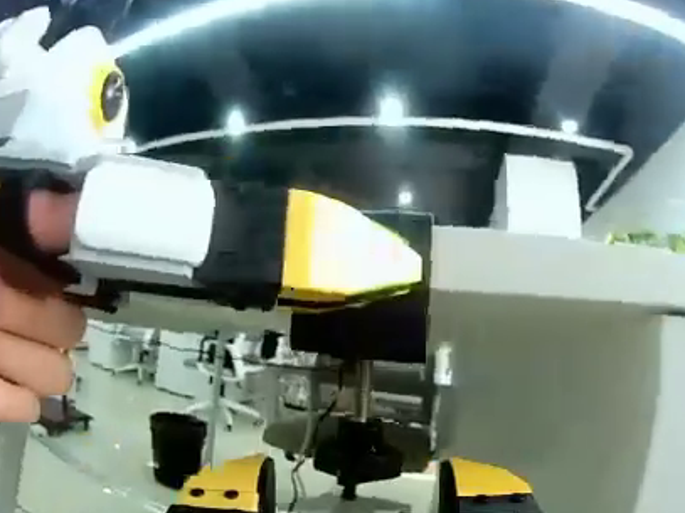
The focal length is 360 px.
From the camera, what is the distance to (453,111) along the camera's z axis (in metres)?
3.086

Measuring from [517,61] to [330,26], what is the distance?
150.3 centimetres

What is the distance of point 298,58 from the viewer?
8.851 feet

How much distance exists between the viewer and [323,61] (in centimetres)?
272.8

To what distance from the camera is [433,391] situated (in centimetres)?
118.2

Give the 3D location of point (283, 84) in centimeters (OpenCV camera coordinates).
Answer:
(-56.1, -161.4, 303.0)

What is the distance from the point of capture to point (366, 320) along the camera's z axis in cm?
12.3

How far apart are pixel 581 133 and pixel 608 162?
48.3 centimetres

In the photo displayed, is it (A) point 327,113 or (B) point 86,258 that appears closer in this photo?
(B) point 86,258

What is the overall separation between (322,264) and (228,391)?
2934 mm

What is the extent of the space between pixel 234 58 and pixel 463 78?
1.985m

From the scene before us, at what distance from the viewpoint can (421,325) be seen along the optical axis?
118 mm

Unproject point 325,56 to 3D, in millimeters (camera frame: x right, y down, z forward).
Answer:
(-160, -1696, 2663)

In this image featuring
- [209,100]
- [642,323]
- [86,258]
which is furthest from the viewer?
[209,100]

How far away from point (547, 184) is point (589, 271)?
3.535 metres

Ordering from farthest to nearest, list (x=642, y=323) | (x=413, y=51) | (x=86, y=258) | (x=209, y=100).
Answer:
(x=209, y=100) → (x=413, y=51) → (x=642, y=323) → (x=86, y=258)

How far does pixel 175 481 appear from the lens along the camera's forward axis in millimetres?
1159

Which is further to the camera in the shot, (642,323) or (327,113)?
(327,113)

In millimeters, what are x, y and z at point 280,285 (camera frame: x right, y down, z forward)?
(-15, 7, 82)

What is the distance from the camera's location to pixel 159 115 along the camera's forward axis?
11.336 ft

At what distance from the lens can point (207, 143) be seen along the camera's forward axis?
12.695ft

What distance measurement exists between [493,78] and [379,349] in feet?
10.456
